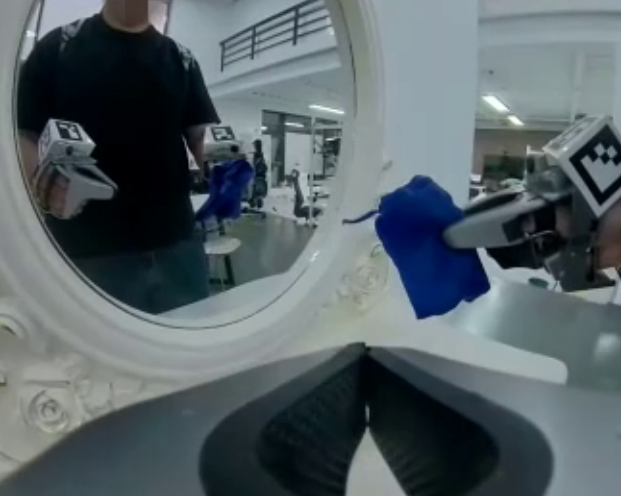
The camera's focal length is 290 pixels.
which of the surface at column 114, row 348 and the surface at column 320, row 322 does the camera see from farther away
Answer:
The surface at column 320, row 322
is the cloth at column 431, row 245 behind the surface at column 506, row 47 depth-wise
Write 1 for yes and 0 for no.
Answer:
0
In this picture, how far from the camera is the surface at column 581, row 18? A rough figure will do. Write numbers in words.
Answer:
One hundred forty centimetres
Compared with the surface at column 447, row 125, is the surface at column 602, row 316 closer to the camera? Write 1 for yes and 0 for no.
Answer:
0
What depth would a depth sensor at the camera report for the surface at column 227, row 318? A rough figure will do. Write numbers in words.
Answer:
Forty-one centimetres
